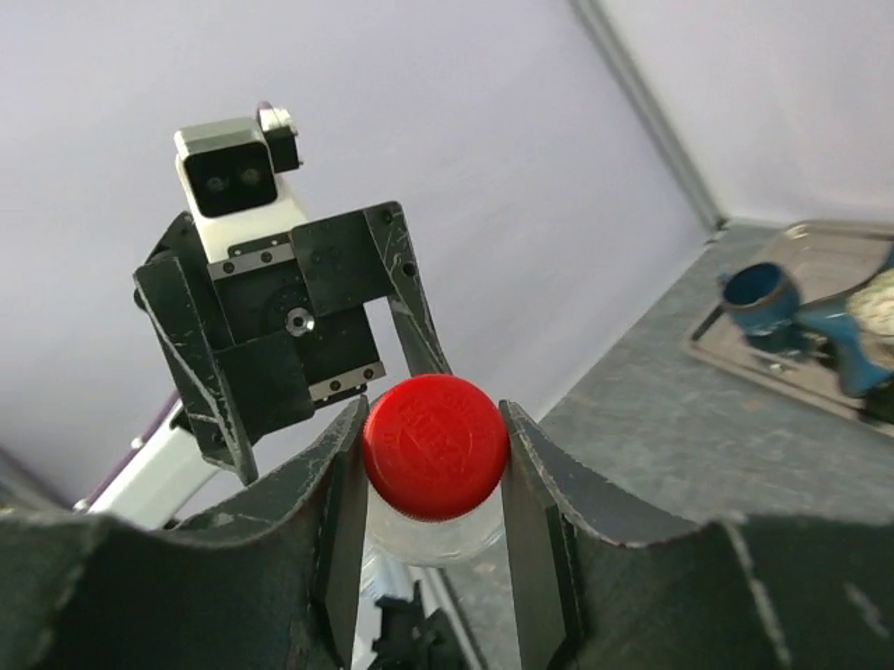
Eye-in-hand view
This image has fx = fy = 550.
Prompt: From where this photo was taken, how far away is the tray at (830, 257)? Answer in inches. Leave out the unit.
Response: 27.4

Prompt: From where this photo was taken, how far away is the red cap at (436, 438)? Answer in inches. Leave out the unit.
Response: 4.5

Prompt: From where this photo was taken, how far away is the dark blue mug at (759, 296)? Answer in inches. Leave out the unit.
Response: 27.2

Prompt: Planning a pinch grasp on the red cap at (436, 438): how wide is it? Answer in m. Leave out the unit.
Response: 0.030

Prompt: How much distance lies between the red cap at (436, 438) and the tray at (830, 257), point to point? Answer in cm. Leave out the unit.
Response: 77.5

